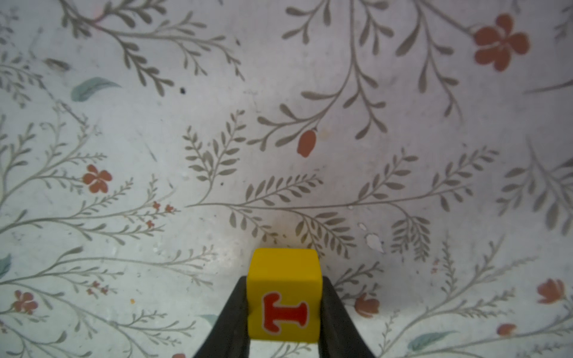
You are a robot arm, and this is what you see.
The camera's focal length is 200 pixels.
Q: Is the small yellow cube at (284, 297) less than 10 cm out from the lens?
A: Yes.
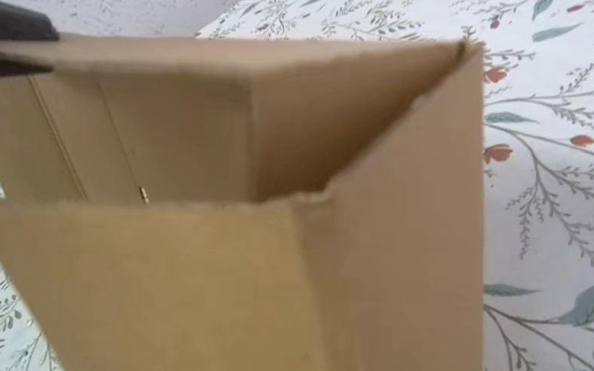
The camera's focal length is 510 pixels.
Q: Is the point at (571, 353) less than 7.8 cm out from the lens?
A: No.
